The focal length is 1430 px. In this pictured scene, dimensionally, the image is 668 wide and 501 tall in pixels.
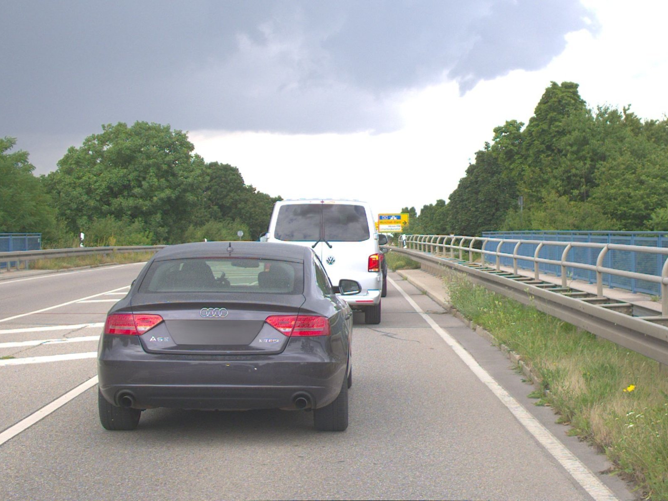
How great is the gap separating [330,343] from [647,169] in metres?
47.4

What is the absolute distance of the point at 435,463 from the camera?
9.31 meters

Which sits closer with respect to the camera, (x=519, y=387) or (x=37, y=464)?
(x=37, y=464)

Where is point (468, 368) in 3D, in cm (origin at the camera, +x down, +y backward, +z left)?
(127, -1550, -146)

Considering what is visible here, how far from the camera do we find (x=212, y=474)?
29.1 feet

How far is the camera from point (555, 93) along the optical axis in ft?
197

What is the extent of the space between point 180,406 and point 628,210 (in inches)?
1759

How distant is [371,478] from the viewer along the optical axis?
8.74m

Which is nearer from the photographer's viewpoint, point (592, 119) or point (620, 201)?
point (620, 201)

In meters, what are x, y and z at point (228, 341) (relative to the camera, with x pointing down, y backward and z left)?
(0.61, -9.67, 0.71)

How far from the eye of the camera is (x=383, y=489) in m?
8.53

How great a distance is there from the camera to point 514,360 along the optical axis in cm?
1656

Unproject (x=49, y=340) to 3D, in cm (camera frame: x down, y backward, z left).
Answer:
(118, -1894, 376)

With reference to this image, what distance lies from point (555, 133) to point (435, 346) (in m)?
41.2

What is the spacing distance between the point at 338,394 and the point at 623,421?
1.96 meters

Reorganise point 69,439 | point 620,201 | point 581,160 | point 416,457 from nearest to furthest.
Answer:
1. point 416,457
2. point 69,439
3. point 620,201
4. point 581,160

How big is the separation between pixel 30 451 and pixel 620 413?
4145mm

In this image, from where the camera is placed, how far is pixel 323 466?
9.27 metres

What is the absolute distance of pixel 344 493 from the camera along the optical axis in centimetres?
827

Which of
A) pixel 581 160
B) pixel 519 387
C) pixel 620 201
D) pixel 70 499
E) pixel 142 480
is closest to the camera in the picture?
pixel 70 499

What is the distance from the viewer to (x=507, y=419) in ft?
37.7

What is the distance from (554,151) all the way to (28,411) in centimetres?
4810

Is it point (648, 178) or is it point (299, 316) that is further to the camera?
point (648, 178)
